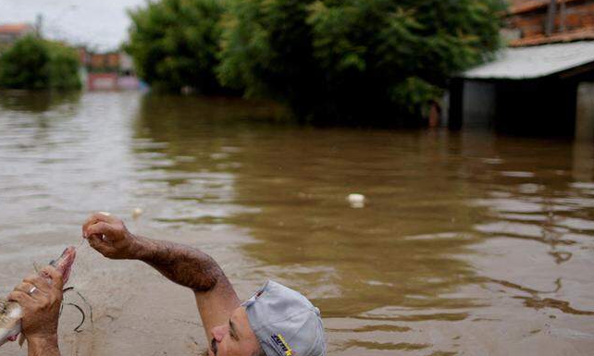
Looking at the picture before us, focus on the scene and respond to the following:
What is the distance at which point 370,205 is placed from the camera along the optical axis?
26.4ft

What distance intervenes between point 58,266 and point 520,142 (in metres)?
13.7

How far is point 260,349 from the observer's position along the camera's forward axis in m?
3.17

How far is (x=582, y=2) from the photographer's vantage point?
84.3ft

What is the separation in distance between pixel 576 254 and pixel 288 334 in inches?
146

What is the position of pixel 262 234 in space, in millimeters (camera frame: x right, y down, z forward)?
(-324, 516, 6668)

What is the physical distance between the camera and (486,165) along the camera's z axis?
11567 mm

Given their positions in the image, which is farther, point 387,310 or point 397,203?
point 397,203

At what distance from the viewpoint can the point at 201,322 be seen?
4.55m

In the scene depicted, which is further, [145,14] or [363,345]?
[145,14]

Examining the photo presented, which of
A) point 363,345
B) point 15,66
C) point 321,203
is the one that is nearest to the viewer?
point 363,345

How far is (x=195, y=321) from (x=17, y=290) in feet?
5.99

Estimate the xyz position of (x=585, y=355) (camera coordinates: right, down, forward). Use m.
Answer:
(1.46, 0.92, 3.96)

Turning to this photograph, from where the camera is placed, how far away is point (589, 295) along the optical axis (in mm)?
5008

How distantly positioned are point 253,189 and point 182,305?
4.35 meters

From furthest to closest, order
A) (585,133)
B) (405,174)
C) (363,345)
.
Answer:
(585,133)
(405,174)
(363,345)

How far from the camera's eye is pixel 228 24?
20.8 metres

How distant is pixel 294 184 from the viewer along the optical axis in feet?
31.0

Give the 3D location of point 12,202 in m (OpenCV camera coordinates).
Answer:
(-3.19, 0.28, 7.87)

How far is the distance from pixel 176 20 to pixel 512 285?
4492 centimetres

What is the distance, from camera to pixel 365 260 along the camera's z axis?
585cm

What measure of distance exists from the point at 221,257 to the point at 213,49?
39.9 metres

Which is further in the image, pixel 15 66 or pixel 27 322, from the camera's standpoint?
pixel 15 66
